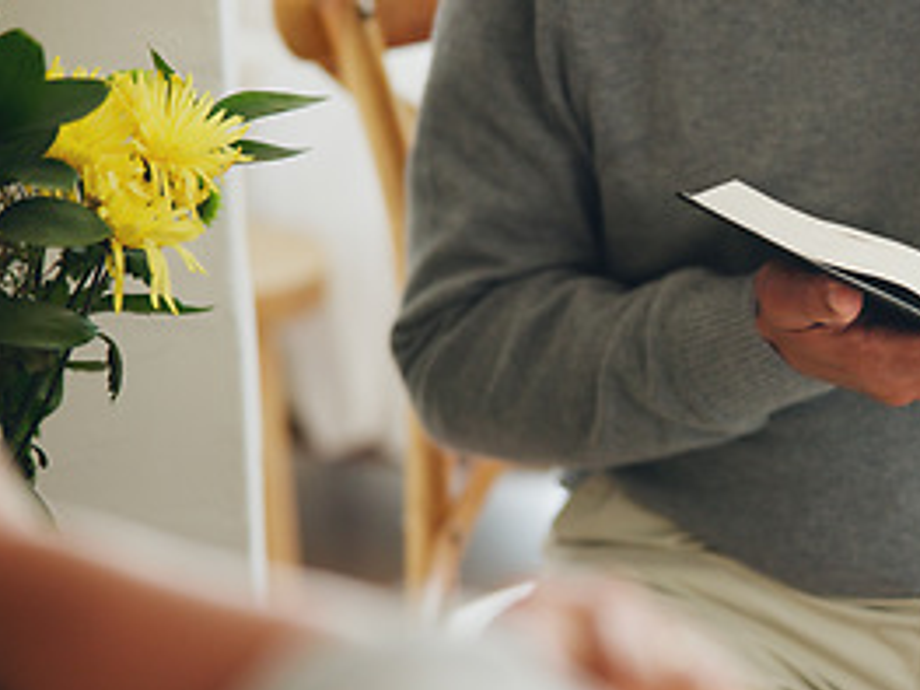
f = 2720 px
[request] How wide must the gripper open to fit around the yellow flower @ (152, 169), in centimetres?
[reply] 9.8 centimetres
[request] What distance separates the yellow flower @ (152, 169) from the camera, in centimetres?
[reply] 117.9 centimetres
